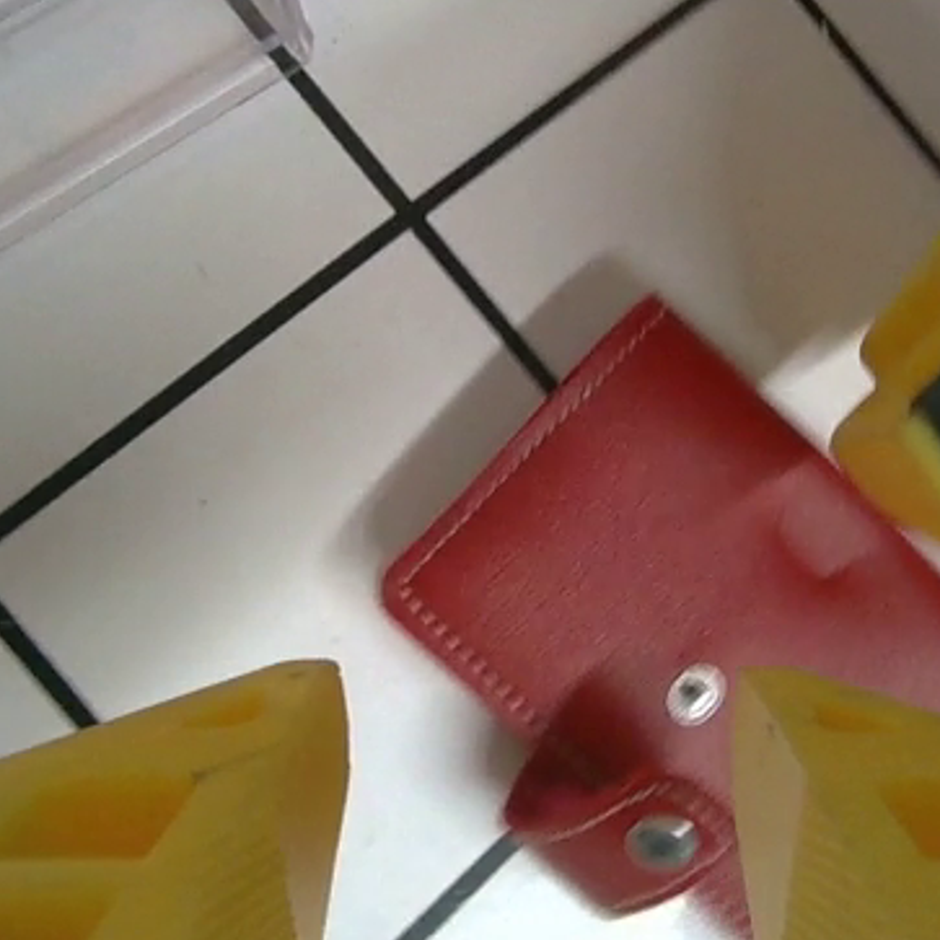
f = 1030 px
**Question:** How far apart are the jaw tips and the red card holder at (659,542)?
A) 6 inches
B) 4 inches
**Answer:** B)

